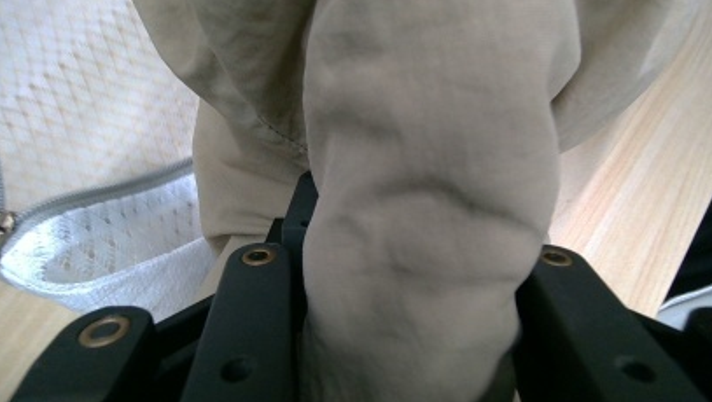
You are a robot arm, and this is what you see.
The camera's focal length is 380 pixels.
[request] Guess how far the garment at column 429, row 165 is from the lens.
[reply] About 5.8 centimeters.
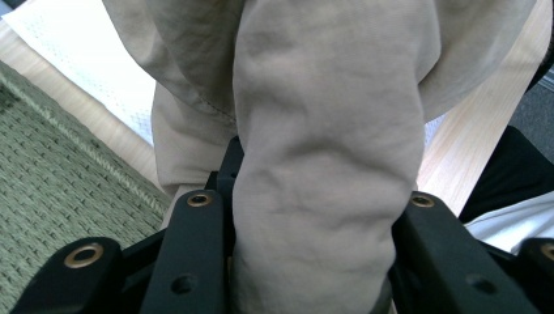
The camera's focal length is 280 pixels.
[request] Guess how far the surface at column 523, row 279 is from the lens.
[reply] About 6.4 centimeters.
